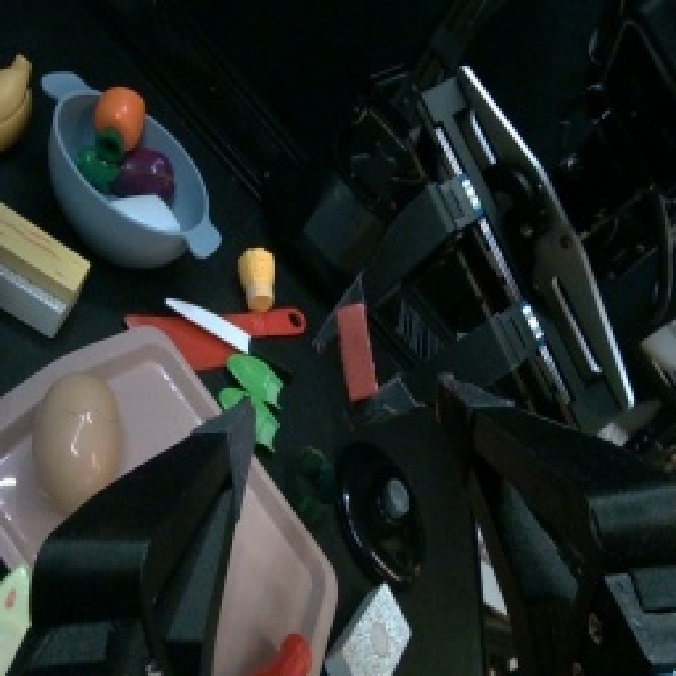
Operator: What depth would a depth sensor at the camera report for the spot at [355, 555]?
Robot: 35.6cm
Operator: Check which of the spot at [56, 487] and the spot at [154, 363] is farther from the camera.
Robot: the spot at [154, 363]
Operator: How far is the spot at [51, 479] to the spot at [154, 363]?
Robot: 11.4cm
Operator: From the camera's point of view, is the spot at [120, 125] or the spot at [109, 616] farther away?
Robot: the spot at [120, 125]
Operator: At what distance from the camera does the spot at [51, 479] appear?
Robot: 20.7cm
